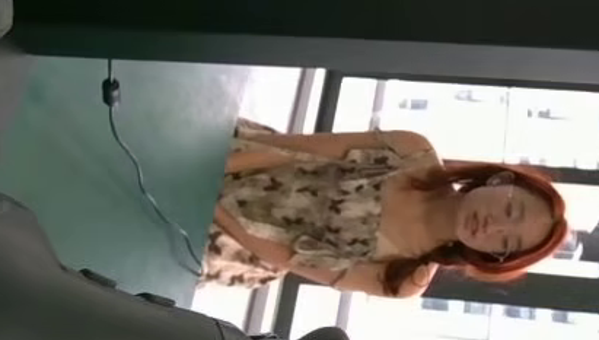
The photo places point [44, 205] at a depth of 0.551 meters.
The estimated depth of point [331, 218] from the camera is 1.203 meters.
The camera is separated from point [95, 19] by 0.453 meters.
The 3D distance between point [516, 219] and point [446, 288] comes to 1.599 meters.
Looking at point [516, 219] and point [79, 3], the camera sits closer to point [79, 3].
